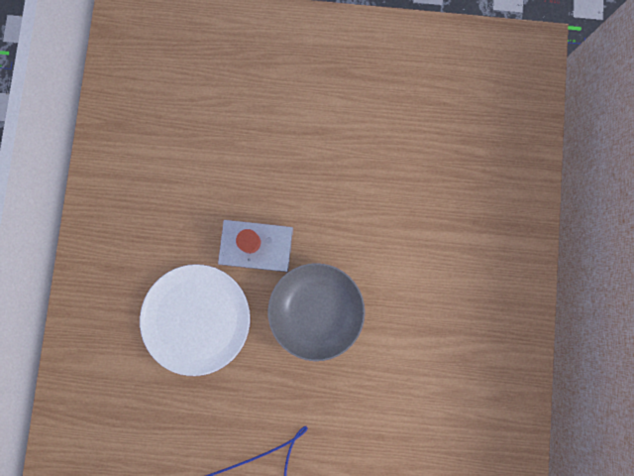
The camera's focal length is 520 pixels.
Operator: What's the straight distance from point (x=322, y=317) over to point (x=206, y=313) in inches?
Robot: 8.4
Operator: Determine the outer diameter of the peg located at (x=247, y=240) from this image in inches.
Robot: 1.6
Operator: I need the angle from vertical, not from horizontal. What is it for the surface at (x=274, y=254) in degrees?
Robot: 90
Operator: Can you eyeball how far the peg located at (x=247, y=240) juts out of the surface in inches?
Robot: 1.4
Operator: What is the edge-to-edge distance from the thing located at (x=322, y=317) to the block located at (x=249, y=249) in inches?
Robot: 0.3
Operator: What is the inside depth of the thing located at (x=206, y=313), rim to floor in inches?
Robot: 0.5
